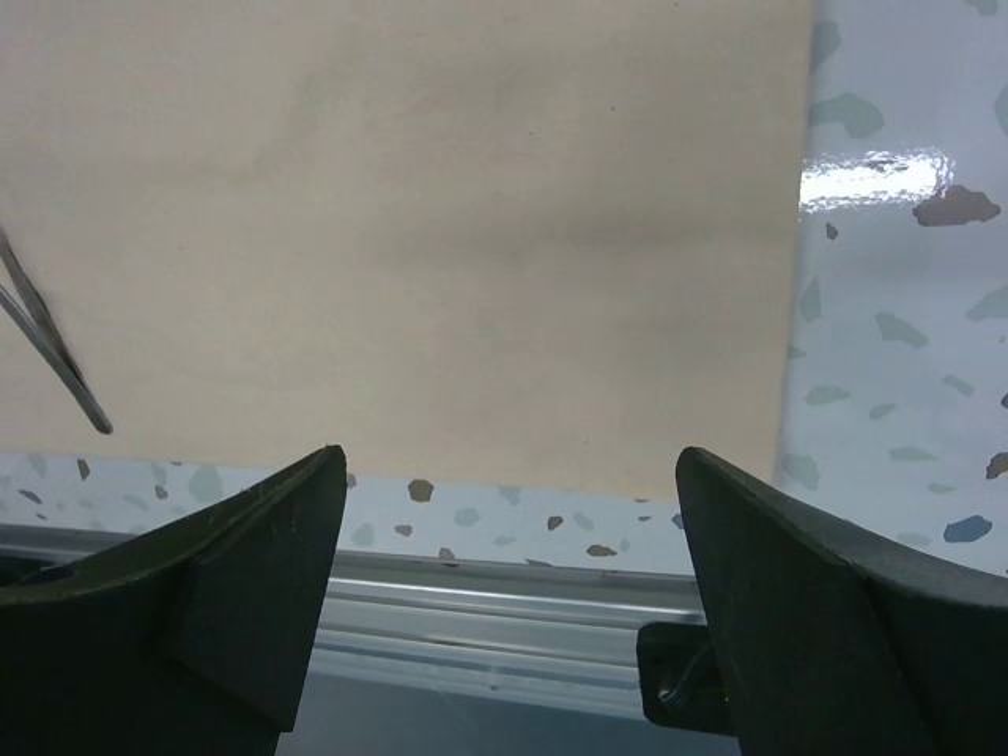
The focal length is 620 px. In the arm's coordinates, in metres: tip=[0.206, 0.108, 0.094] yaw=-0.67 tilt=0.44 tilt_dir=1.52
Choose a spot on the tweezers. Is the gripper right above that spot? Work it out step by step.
Tweezers: pixel (37, 323)
Going straight down, the gripper lands at: (576, 323)
Error right in the picture ≈ -0.257 m
Error up in the picture ≈ -0.029 m
Picture right, in the arm's axes = (cos(yaw), sin(yaw)) = (cos(-0.67), sin(-0.67)) = (0.784, -0.621)
Picture up, in the arm's axes = (-sin(yaw), cos(yaw)) = (0.621, 0.784)
Move = error right × picture right + error up × picture up = -0.257 × (0.784, -0.621) + (-0.029) × (0.621, 0.784) = (-0.219, 0.137) m
New position = tip + move = (0.206, 0.108) + (-0.219, 0.137) = (-0.013, 0.245) m
Length of the move = √((-0.219)² + 0.137²) = 0.258 m
Lined up (within 0.02 m)? 0.258 ≥ 0.02, so no
